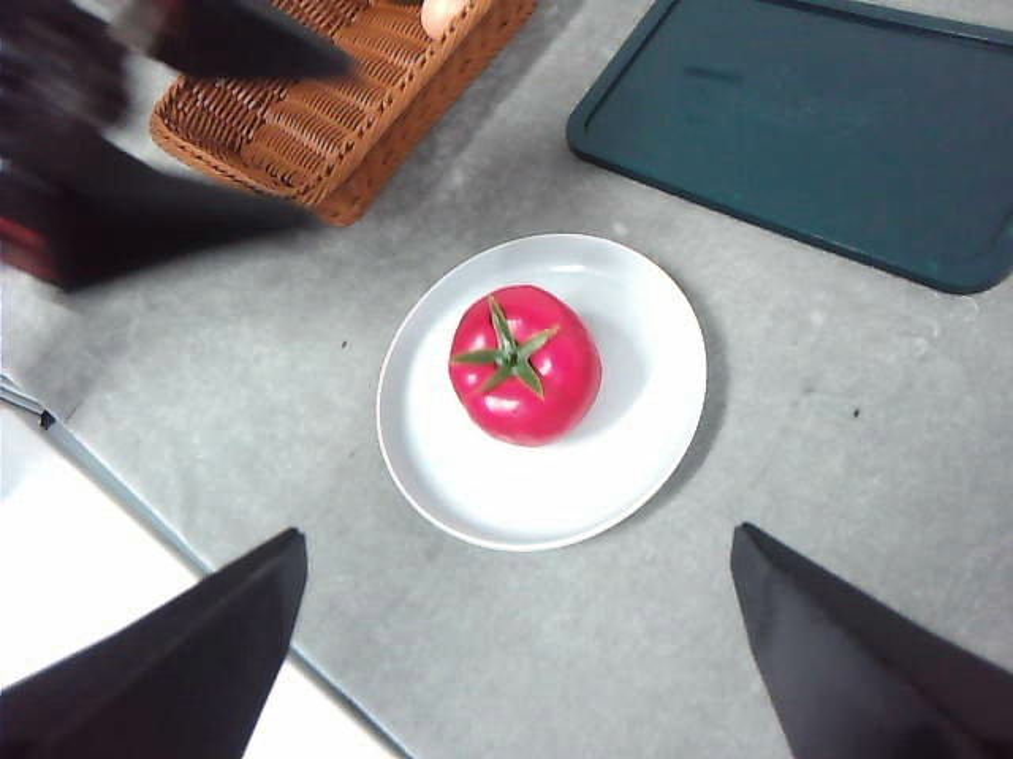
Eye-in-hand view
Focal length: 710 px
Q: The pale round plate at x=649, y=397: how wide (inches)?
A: Just about 7.3 inches.
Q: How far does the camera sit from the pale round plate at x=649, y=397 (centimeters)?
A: Somewhere near 37.9 centimeters.
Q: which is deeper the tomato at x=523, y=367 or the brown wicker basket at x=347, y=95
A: Farther: the brown wicker basket
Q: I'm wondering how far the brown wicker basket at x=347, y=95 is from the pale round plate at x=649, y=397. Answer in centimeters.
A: About 34.4 centimeters apart.
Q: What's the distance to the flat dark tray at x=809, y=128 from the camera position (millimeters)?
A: Looks like 417 millimeters.
